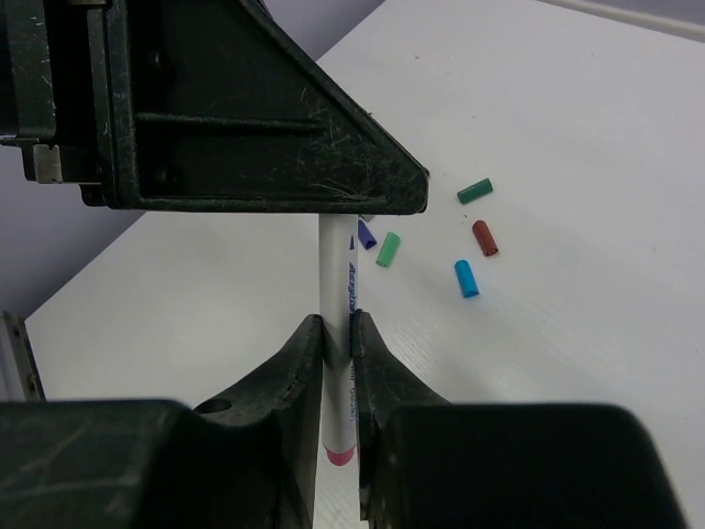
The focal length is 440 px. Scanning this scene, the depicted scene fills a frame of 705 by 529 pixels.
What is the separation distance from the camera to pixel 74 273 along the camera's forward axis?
57.3 cm

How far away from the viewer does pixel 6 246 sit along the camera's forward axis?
0.506m

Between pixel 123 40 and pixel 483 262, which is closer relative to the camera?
pixel 123 40

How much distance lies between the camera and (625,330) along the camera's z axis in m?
0.301

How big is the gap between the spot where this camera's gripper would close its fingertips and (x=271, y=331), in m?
0.263

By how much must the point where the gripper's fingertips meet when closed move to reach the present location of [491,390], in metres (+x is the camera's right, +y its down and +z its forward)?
(0.104, 0.069, 0.163)

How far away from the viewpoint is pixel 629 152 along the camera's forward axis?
36.2 centimetres

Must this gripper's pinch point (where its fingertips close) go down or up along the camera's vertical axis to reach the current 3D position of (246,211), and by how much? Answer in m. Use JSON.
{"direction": "up", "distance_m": 0.035}

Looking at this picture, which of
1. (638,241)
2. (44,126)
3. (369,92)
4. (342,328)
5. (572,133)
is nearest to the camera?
(44,126)

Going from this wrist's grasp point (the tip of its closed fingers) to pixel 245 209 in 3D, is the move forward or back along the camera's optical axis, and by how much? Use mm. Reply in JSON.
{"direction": "back", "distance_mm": 27}

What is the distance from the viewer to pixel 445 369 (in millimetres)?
330

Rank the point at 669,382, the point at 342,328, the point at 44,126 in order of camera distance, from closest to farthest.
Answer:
the point at 44,126 < the point at 342,328 < the point at 669,382

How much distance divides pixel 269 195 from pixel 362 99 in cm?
42.4

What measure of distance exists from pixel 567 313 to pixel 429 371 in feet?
0.365

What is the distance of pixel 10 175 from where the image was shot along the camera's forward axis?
1.536 feet

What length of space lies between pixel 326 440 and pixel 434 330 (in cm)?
21.1

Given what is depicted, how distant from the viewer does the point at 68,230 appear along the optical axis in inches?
21.23

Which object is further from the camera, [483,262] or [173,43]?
[483,262]

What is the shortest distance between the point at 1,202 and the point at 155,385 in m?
0.281

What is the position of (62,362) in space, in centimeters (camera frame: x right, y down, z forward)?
(-32.1, 10.4, 47.3)

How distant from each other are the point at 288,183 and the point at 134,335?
0.404 metres

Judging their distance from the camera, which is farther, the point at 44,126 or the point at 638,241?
the point at 638,241

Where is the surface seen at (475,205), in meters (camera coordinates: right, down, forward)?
(0.108, -0.056, 0.389)

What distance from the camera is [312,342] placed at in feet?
0.373

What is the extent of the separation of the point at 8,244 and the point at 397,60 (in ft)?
1.674

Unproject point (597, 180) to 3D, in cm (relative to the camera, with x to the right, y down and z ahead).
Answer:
(20.3, -7.3, 36.0)

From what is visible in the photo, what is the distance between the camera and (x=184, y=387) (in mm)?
403
